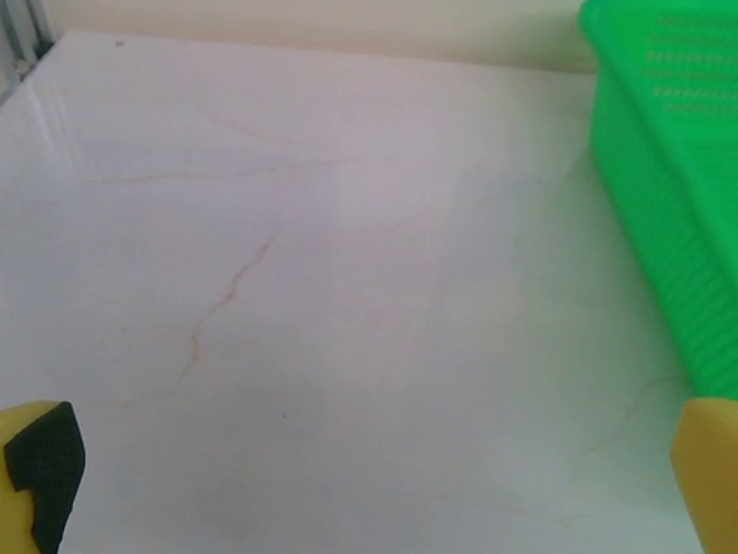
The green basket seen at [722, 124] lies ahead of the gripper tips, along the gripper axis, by three hundred fifty-three millimetres.
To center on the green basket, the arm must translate right.
